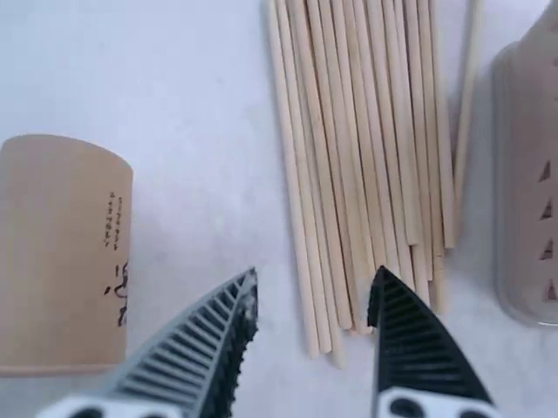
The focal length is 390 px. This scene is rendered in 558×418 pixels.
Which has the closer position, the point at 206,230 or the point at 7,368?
the point at 7,368

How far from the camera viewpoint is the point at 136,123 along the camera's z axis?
20.6 centimetres

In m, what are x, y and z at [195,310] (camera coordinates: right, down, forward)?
(-0.022, 0.027, 0.105)

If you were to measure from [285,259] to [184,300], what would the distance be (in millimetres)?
51

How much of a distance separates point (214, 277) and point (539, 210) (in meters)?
0.14

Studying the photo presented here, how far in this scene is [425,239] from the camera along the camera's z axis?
18.1 cm

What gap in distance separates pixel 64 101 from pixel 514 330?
24.8 centimetres

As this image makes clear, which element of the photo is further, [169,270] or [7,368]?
[169,270]

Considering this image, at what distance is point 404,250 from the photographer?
0.589 feet

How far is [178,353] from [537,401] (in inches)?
6.25

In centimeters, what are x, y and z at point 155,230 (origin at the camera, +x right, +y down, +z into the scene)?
(-6.0, 1.0, 19.2)

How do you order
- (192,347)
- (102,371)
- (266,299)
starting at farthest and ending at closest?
(266,299), (102,371), (192,347)

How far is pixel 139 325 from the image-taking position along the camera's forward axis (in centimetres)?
18.2

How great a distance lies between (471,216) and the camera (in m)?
0.18

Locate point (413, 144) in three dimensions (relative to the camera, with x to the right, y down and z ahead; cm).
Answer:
(6.5, -3.2, 19.2)

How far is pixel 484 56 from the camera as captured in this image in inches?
7.96

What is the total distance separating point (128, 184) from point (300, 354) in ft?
0.34

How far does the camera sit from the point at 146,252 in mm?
189

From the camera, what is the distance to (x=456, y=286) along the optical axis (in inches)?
7.01

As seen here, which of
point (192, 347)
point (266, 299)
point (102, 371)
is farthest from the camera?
point (266, 299)

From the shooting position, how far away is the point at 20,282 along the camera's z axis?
0.12m

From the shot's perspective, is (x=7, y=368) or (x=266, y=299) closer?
(x=7, y=368)

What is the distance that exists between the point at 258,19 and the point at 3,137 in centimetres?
15.0
